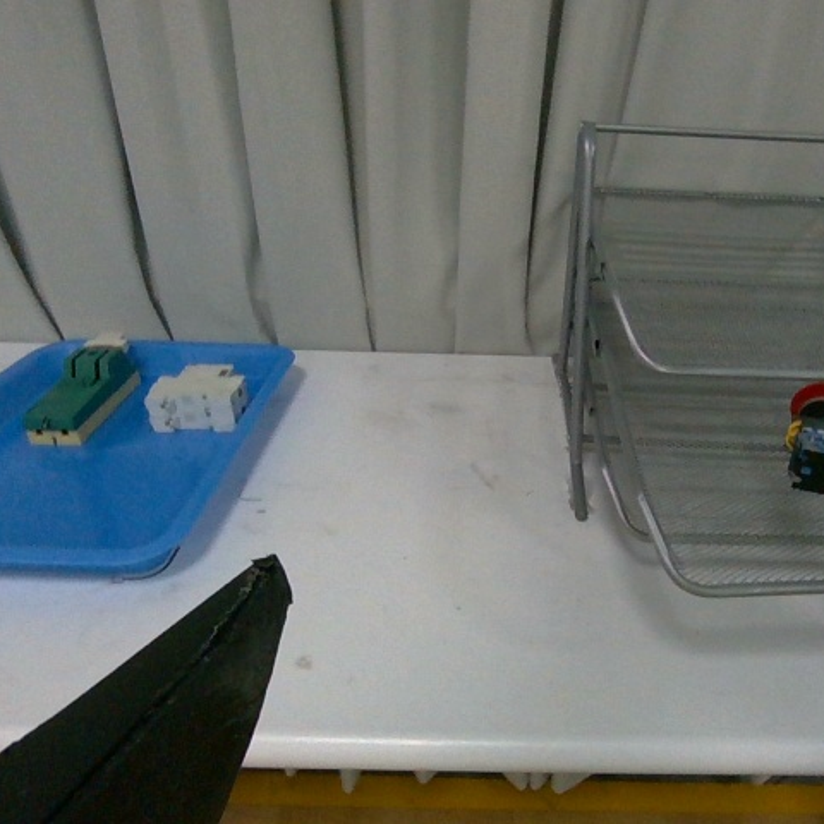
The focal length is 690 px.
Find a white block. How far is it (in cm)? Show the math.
Position in the image: (198, 399)
Endpoints: (145, 398), (248, 398)
Apparent size = 248 − 145 = 103 px
True size ≈ 8.5 cm
Depth = focal length × true size ÷ apparent size = 690 × 8.5 ÷ 103 = 56.9 cm
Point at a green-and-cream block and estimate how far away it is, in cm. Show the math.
Position in the image: (78, 392)
Endpoints: (37, 444), (126, 346)
Apparent size = √((126 − 37)² + (444 − 346)²) = 132 px
True size ≈ 12.3 cm
Depth = focal length × true size ÷ apparent size = 690 × 12.3 ÷ 132 = 64.3 cm
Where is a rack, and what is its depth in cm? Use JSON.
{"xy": [769, 277], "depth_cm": 68.0}
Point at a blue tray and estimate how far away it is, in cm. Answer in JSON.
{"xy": [96, 483], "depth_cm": 54.0}
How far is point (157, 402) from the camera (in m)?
0.584
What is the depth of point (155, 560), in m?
0.428
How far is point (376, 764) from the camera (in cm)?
35.2
